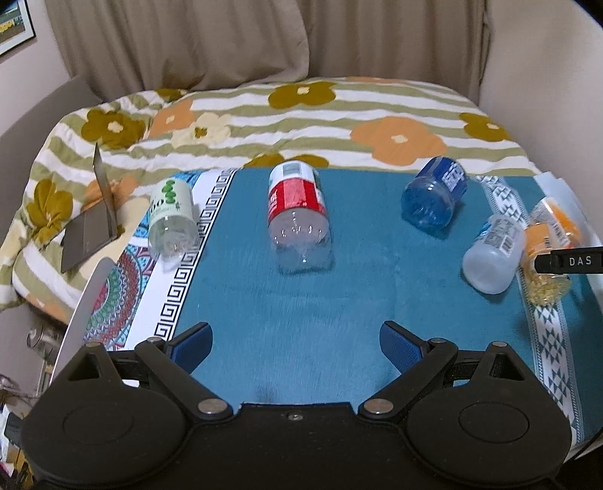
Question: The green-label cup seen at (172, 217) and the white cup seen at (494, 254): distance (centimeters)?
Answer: Roughly 33.6 centimeters

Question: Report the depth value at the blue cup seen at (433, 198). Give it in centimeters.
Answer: Roughly 27.7 centimeters

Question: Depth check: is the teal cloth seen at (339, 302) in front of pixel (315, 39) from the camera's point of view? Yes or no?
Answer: Yes

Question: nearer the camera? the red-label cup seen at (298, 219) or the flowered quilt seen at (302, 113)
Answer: The red-label cup

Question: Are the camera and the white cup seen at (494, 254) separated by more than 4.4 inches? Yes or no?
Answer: Yes

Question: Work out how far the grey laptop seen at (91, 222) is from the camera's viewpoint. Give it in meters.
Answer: Roughly 0.675 meters

